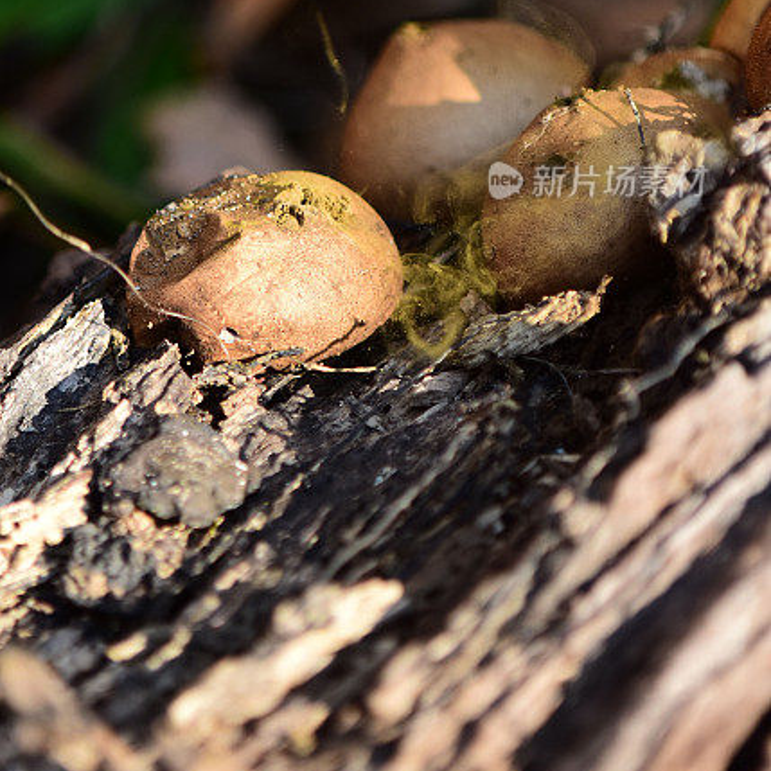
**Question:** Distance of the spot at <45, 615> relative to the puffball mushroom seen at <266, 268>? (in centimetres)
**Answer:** 4.3

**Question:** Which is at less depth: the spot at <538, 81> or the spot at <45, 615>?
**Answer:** spot at <45, 615>

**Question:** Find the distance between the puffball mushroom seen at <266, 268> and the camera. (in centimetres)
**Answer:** 19.9

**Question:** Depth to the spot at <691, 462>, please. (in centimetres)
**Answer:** 17.5

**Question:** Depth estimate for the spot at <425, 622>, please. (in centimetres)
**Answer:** 17.4

